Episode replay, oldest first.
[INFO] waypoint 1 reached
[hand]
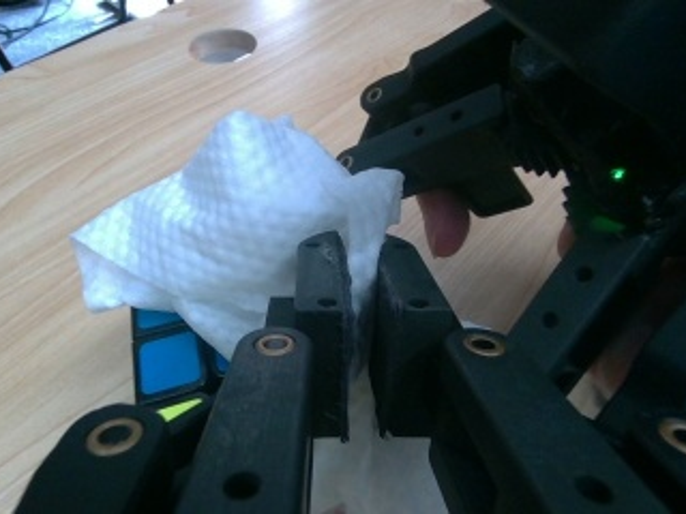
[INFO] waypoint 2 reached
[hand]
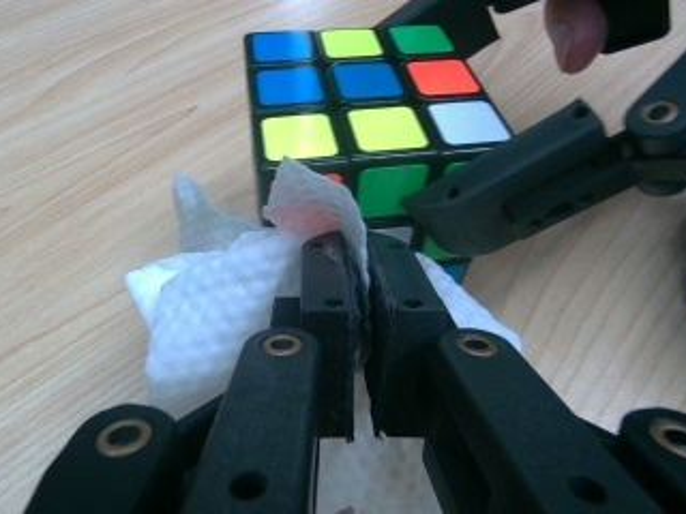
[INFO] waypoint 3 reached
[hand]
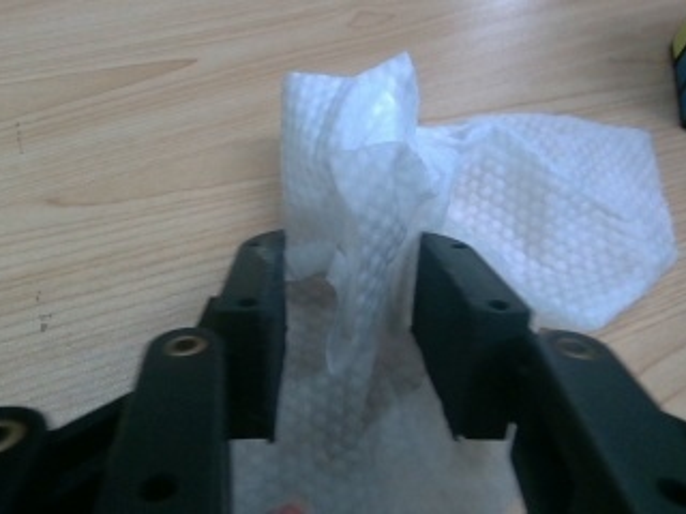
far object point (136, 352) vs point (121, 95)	point (121, 95)
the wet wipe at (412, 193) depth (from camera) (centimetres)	9
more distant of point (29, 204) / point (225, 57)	point (225, 57)
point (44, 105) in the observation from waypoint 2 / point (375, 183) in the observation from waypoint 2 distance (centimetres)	20
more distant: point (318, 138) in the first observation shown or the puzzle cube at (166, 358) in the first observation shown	point (318, 138) in the first observation shown
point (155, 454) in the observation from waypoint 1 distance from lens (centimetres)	5
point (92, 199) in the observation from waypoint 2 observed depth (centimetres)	18
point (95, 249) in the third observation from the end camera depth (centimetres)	11
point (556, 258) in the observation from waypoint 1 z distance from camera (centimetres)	22
